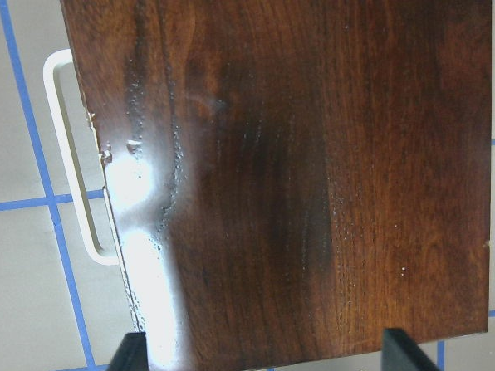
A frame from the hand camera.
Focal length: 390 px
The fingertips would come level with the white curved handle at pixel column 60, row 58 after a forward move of 135 mm.
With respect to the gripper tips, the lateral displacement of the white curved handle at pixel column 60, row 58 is 138 mm to the left.
